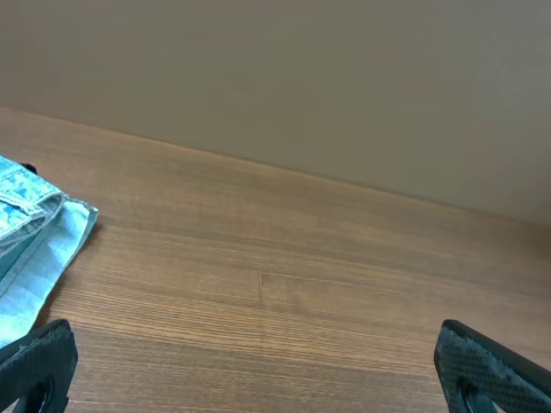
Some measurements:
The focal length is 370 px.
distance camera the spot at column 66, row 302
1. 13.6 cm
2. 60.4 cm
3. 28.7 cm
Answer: 3
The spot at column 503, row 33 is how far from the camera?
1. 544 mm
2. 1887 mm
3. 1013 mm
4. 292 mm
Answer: 1
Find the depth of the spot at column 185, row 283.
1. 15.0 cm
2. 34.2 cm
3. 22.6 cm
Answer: 2
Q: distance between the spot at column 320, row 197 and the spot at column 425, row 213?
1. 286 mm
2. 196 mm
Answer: 2
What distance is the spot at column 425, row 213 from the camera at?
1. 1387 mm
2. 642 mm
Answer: 2
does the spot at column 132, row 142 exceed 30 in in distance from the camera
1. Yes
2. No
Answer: 2
